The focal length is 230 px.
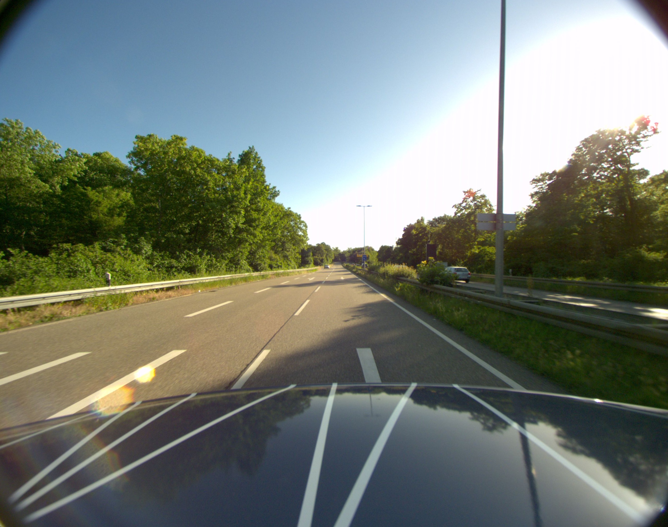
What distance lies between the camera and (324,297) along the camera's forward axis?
11.8 meters

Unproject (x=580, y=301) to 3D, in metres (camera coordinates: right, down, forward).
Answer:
(11.46, 1.67, 10.96)

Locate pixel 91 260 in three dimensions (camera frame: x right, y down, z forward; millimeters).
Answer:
(-11519, -277, 11064)

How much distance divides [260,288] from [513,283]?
1911 cm

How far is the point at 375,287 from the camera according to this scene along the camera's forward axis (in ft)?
52.3

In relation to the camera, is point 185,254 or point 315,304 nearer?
point 315,304

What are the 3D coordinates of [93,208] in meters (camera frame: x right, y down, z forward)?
(-24.15, -5.71, 23.39)

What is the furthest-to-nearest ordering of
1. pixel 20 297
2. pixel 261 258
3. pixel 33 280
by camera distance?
1. pixel 261 258
2. pixel 33 280
3. pixel 20 297

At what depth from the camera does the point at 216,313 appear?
8161mm

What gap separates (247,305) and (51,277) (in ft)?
23.6

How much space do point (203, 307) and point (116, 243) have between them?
11651 millimetres

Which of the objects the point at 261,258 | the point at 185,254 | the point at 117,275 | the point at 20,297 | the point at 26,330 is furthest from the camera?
the point at 261,258

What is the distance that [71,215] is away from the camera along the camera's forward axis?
842 inches

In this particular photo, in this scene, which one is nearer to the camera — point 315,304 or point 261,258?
point 315,304

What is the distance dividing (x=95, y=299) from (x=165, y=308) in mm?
2038

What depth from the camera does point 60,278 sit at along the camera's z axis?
955cm

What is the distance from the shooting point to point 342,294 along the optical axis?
12.4 metres

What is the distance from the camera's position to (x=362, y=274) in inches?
1094

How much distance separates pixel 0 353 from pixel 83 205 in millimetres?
26361

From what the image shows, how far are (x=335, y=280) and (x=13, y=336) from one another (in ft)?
63.0

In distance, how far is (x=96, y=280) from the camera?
34.6 feet

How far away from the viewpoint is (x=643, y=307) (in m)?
9.95
